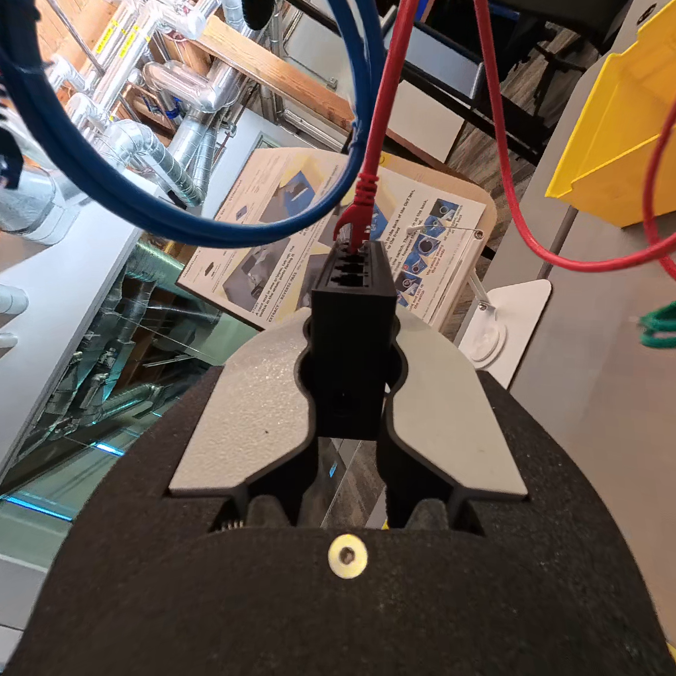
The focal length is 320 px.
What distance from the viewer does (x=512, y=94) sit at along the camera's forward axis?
335.7 centimetres

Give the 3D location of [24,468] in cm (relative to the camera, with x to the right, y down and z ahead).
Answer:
(-329.4, 136.8, 360.0)

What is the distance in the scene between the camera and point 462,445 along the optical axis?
0.071m

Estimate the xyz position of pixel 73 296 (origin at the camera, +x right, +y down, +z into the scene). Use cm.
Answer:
(-195.6, -32.0, 249.1)

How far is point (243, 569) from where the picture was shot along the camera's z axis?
0.161ft

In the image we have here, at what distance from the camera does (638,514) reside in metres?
0.238

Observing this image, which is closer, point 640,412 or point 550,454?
point 550,454

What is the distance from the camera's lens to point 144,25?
2260 mm

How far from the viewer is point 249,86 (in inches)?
149.47

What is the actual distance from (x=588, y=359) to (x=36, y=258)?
3.299 meters

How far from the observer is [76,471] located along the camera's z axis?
13.800 feet

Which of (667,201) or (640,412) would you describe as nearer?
(640,412)

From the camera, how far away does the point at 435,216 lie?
0.429 metres

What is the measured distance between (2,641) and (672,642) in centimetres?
366.2

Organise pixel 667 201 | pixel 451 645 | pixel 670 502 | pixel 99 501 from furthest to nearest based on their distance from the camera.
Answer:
pixel 667 201, pixel 670 502, pixel 99 501, pixel 451 645

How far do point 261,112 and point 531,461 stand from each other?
17.179ft

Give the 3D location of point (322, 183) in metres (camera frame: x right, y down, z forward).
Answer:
(-0.021, -0.231, 0.473)

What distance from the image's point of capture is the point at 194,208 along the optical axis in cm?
351.2

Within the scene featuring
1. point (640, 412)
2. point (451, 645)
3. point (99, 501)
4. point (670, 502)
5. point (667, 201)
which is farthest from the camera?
point (667, 201)

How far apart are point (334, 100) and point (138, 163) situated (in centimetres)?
178.9

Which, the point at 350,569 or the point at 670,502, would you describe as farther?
the point at 670,502

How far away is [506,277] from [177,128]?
407.8 cm
